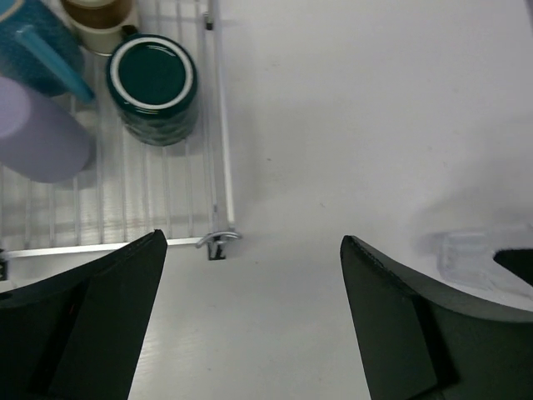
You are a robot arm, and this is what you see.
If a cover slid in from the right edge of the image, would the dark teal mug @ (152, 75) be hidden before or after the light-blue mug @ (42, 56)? Before
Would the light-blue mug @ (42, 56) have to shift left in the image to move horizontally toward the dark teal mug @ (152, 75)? No
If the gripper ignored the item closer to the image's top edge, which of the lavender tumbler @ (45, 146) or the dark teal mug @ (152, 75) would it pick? The lavender tumbler
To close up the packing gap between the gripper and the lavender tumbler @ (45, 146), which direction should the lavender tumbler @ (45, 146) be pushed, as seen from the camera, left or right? Right
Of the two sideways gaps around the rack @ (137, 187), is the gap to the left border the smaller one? Yes
